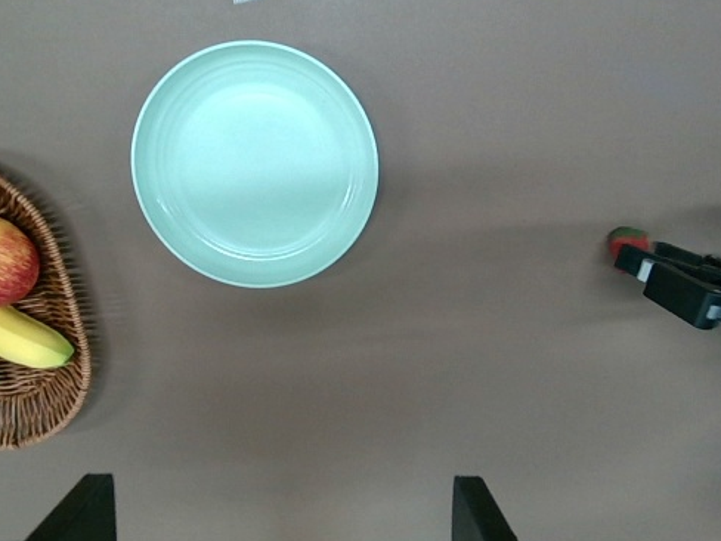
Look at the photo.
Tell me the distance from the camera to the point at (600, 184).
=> approx. 0.499 m
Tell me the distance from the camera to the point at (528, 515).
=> approx. 0.613 m
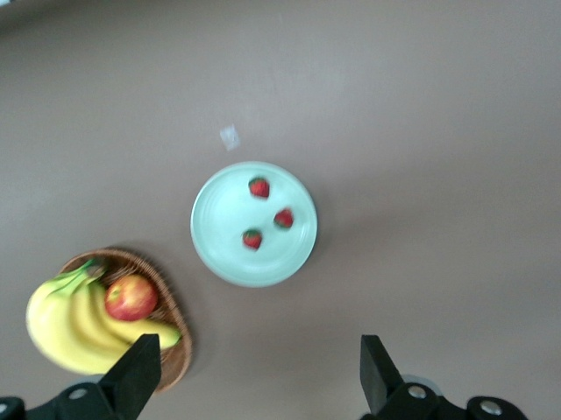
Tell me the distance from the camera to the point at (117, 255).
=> approx. 0.550 m
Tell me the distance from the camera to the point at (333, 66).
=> approx. 0.500 m
